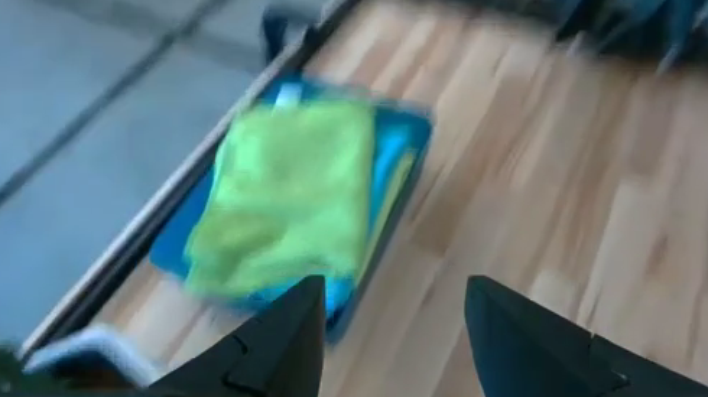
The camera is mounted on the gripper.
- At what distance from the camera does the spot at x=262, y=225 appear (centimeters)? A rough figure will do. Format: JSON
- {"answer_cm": 38}
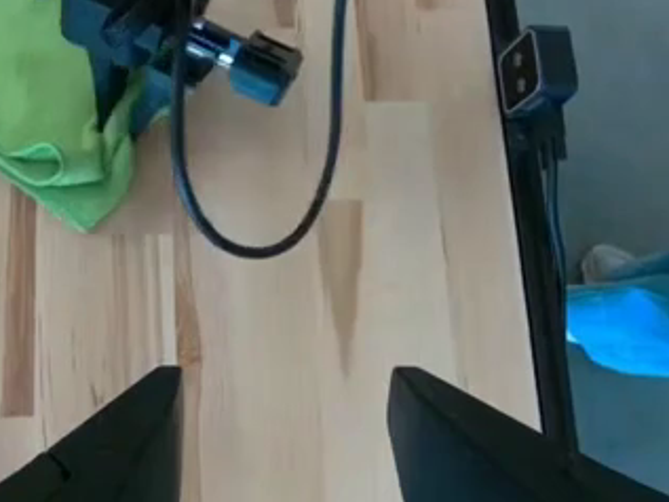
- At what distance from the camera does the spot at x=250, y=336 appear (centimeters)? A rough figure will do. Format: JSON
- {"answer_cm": 43}
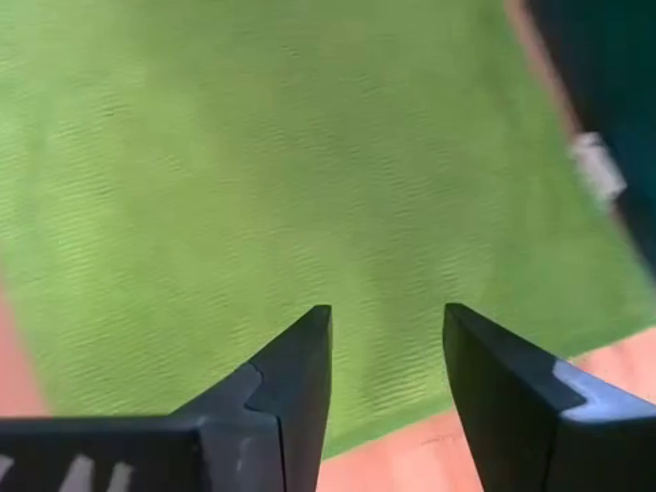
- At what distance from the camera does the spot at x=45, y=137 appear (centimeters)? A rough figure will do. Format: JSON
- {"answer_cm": 17}
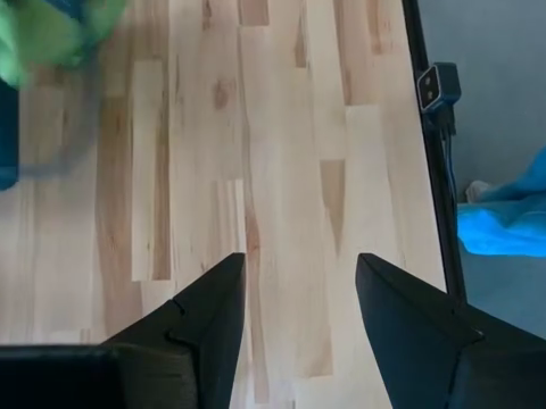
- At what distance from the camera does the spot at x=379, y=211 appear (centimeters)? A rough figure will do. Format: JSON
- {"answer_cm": 44}
